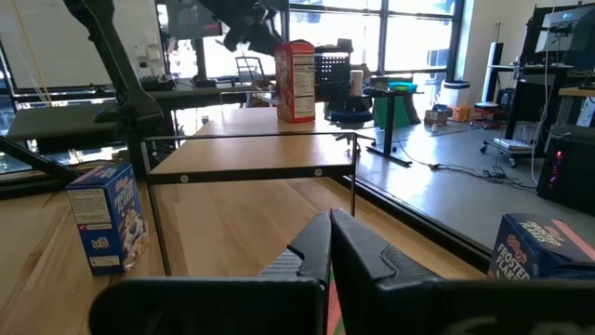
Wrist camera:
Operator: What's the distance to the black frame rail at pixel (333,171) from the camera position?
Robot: 11.6 inches
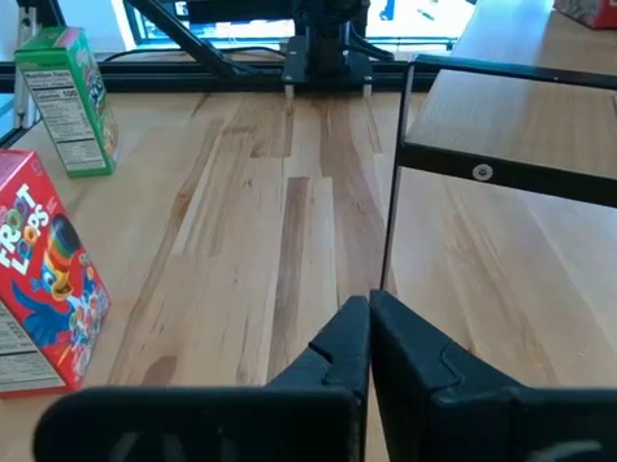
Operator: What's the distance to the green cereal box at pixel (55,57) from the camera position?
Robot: 13.7 inches
